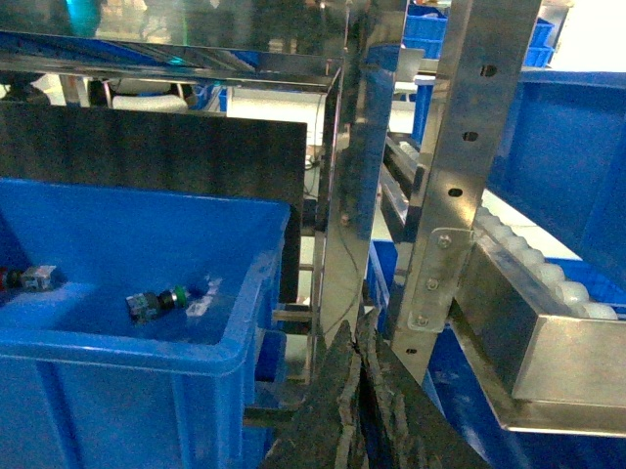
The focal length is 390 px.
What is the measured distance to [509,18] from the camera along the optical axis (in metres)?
0.266

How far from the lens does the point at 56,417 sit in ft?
0.947

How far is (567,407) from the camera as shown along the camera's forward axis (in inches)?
11.11

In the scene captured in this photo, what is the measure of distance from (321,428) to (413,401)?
1.8 centimetres

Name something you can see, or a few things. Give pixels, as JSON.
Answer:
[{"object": "roller rail", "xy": [548, 283]}]

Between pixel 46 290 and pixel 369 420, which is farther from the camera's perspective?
pixel 46 290

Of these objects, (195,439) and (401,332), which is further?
(401,332)

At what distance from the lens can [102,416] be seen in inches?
11.63

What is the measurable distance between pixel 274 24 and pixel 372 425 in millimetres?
230

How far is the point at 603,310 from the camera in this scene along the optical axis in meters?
0.288

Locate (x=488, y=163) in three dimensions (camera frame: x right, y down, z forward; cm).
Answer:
(14.0, -6.4, 32.5)

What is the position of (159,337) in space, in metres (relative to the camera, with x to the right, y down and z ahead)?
(-0.214, 0.130, 0.524)

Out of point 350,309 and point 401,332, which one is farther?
point 401,332

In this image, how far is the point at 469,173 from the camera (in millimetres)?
330

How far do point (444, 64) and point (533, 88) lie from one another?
0.249m

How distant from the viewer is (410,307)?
1.322 ft

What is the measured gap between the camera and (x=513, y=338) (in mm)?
274

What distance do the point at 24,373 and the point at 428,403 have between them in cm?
30.6
